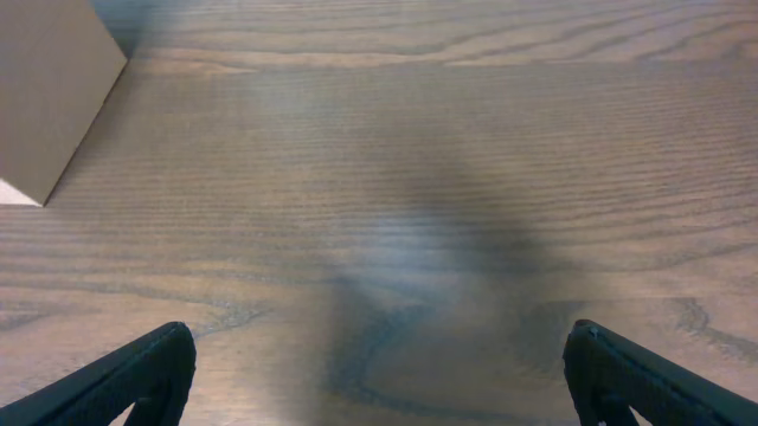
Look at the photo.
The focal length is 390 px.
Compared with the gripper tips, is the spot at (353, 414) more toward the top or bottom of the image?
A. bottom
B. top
A
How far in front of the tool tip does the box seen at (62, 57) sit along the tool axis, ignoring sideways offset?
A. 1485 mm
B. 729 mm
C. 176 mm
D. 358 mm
C
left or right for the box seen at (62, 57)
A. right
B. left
B
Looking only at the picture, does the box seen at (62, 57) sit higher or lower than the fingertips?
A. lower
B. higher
B
